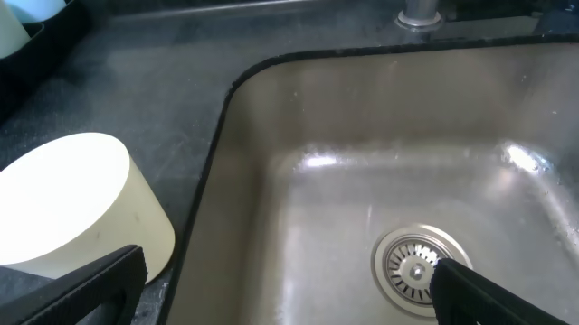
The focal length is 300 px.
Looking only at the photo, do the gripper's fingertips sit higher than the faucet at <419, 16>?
No
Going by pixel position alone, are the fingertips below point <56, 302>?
No
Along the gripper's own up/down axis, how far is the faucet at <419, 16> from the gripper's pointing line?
Up: 6 cm
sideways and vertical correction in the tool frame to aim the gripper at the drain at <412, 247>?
Right: 16 cm / down: 20 cm
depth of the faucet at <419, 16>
36 cm
